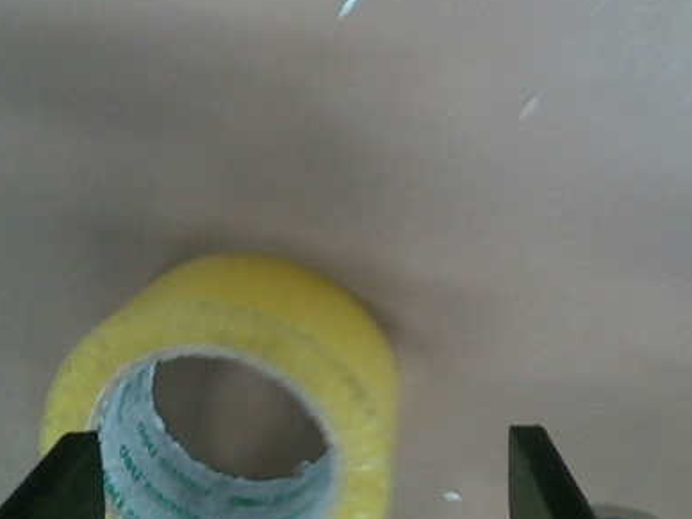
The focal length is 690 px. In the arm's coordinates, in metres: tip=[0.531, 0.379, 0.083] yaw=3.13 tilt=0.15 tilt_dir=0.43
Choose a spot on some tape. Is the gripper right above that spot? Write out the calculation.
Tape: at (313, 341)
Going straight down, the gripper lands at: (326, 385)
Error right in the image ≈ -0.004 m
Error up in the image ≈ 0.012 m
Image right, in the arm's axes = (cos(yaw), sin(yaw)) = (cos(3.13), sin(3.13)) = (-1.000, 0.012)
Image up, in the arm's axes = (-sin(yaw), cos(yaw)) = (-0.012, -1.000)
Move = error right × image right + error up × image up = -0.004 × (-1.000, 0.012) + 0.012 × (-0.012, -1.000) = (0.004, -0.012) m
Target = tip + move = (0.531, 0.379) + (0.004, -0.012) = (0.535, 0.367) m
Distance to move = √(0.004² + (-0.012)²) = 0.013 m
Lined up (within 0.02 m)? 0.013 < 0.02, so yes
